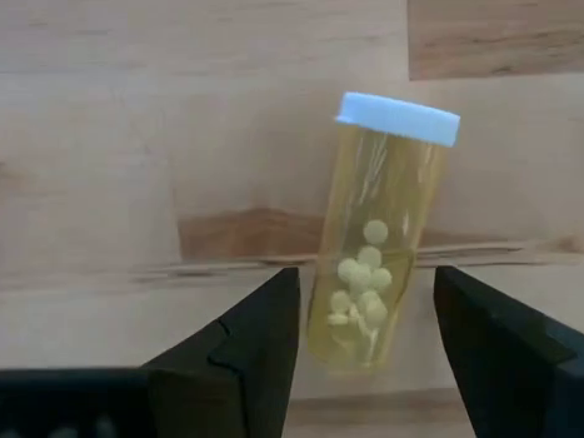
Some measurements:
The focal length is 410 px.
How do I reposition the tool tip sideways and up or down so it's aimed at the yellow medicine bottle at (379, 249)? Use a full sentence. The planar move that aligns the end effector with the yellow medicine bottle at (379, 249) is 0.1 cm right and 1.1 cm up.
